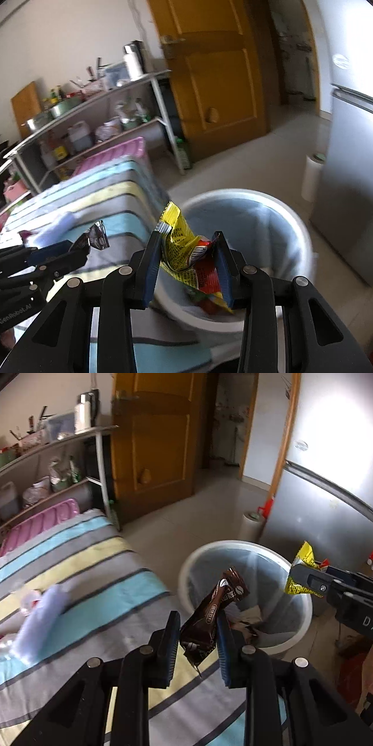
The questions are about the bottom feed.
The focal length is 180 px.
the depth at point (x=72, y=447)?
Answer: 86.0cm
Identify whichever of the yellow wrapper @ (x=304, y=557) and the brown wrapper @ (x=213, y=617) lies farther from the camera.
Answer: the yellow wrapper
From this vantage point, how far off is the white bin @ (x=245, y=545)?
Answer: 36.1cm
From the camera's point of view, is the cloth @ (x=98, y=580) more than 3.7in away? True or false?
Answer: true
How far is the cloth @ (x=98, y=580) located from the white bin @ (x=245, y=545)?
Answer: 28.8cm
